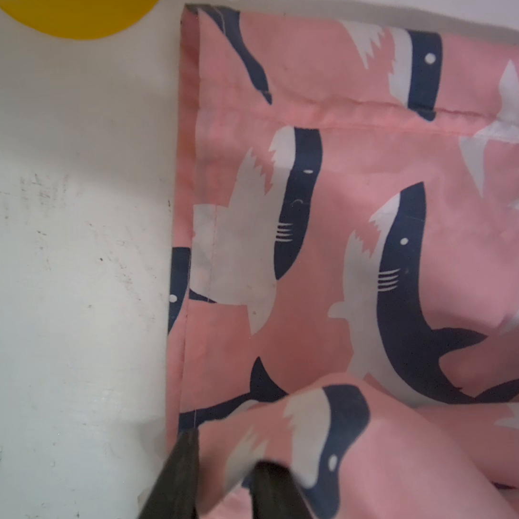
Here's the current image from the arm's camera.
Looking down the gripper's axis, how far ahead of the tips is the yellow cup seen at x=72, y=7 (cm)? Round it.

about 9 centimeters

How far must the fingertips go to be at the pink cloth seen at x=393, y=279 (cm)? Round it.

about 12 centimeters

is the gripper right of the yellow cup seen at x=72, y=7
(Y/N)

Y

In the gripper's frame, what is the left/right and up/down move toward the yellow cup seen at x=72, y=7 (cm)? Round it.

left: 6 centimeters, then up: 11 centimeters

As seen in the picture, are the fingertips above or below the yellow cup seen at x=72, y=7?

below

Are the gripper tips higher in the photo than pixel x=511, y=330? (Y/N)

N

